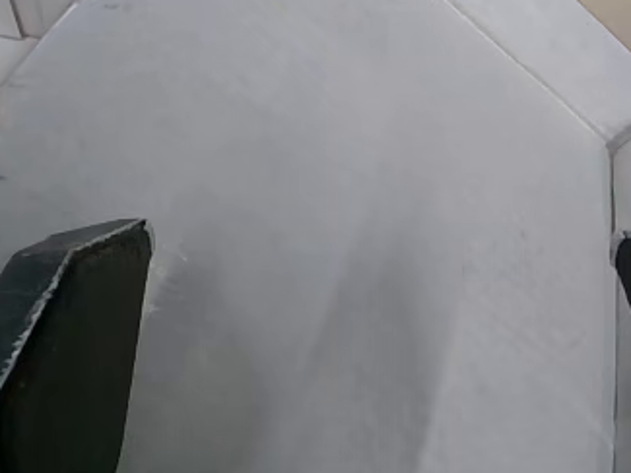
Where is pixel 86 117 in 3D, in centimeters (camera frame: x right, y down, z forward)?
(-3.5, -1.8, 11.7)

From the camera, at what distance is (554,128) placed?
19.4cm

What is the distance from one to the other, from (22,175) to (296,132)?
0.05 meters

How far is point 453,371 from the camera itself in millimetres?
139

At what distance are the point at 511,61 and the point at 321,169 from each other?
0.08m

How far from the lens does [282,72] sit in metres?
0.15

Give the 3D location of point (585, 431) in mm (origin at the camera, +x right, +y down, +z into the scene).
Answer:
(51, 37, 145)

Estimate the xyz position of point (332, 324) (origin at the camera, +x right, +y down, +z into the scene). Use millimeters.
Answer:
(3, 15, 129)

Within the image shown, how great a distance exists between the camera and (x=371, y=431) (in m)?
0.12

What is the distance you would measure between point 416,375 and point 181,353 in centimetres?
4.5

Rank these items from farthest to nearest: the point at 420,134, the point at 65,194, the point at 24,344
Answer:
the point at 420,134 → the point at 65,194 → the point at 24,344

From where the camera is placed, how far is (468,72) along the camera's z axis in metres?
0.18

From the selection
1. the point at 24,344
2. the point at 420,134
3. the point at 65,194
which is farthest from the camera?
the point at 420,134

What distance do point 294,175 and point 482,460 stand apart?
0.06m

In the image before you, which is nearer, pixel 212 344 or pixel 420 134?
pixel 212 344

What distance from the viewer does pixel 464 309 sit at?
0.15m

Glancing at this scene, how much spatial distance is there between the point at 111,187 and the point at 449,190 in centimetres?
7.6

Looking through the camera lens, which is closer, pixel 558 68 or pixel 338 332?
pixel 338 332

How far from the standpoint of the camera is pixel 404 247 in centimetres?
14.7

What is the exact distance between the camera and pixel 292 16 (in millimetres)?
155

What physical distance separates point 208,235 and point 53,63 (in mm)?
36

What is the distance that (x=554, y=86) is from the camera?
19.9 centimetres
